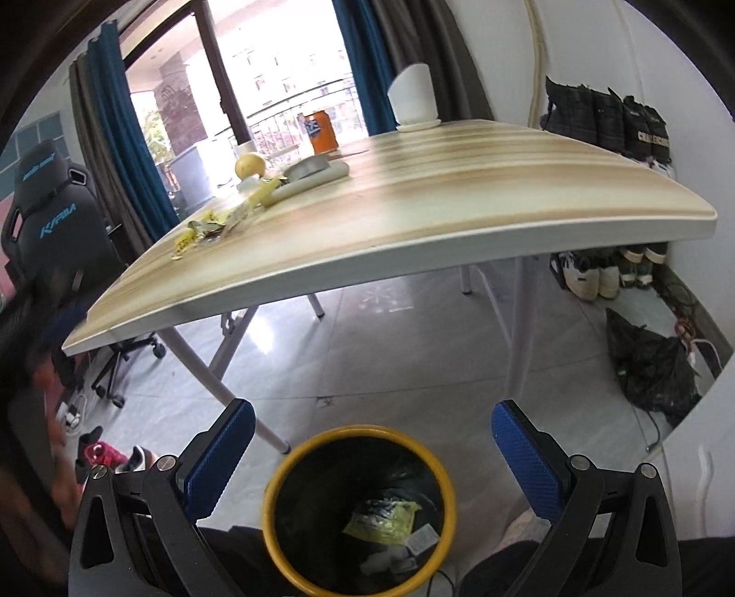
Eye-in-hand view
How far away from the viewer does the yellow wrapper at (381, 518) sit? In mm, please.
It's 423 millimeters away.

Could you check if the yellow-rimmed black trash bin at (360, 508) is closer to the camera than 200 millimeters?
no

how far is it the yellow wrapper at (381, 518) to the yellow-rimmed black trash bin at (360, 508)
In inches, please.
Roughly 2 inches.

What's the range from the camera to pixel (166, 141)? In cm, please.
137 centimeters from the camera.

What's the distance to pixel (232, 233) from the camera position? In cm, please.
It's 22 centimeters away.

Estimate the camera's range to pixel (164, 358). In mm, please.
Close to 1063 millimeters.

